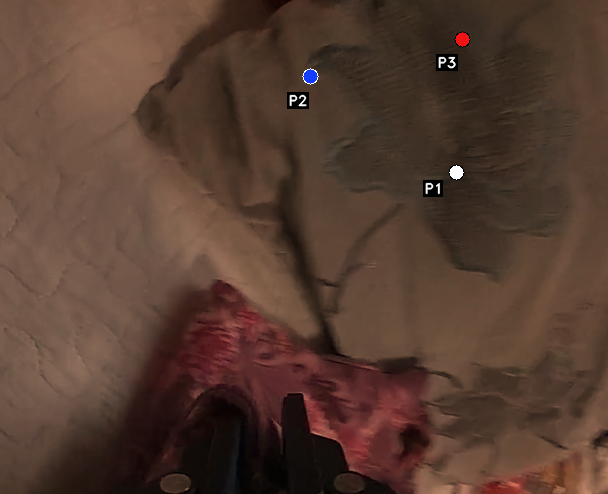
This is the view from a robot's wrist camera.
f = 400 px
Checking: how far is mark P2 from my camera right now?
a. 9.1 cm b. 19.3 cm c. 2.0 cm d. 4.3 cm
b
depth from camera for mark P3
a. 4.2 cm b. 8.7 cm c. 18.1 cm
c
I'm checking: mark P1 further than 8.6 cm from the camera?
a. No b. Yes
b
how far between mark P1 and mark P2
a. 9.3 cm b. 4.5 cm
a
